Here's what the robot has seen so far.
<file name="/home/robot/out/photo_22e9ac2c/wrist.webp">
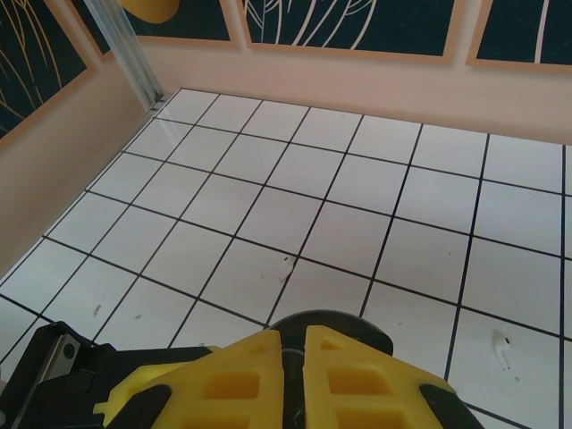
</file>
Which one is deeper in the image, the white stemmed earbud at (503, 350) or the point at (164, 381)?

The white stemmed earbud at (503, 350), it's more distant.

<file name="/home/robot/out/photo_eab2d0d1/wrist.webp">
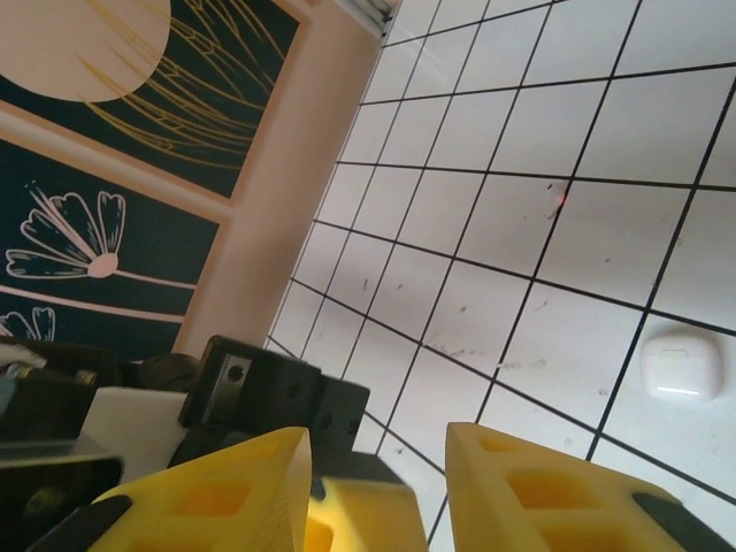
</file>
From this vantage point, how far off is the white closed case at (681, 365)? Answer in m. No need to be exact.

The white closed case at (681, 365) sits about 0.31 m away.

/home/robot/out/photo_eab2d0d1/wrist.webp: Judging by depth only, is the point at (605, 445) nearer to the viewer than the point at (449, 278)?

yes

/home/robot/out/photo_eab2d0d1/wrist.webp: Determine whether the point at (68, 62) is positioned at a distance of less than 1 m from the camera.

yes

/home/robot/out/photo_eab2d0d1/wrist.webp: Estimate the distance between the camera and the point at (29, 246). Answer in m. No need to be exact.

Its depth is about 0.58 m.

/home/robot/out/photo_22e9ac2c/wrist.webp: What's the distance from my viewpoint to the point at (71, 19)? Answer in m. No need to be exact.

Roughly 0.60 m from the viewpoint.

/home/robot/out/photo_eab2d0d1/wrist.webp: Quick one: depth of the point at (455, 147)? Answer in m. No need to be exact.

It's about 0.54 m away.

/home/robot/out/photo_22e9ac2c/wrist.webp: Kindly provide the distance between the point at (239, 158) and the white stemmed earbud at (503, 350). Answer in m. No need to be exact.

About 0.45 m, straight-line.

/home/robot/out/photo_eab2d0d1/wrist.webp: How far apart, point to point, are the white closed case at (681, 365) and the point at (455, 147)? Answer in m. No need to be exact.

Around 0.34 m.

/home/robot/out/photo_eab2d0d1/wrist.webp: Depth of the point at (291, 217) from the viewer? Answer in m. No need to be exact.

Maybe 0.79 m.

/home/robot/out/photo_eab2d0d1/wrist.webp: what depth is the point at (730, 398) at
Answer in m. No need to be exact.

0.29 m, roughly.

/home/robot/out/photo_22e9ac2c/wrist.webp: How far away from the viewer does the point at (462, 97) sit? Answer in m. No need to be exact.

Estimated at 0.53 m.

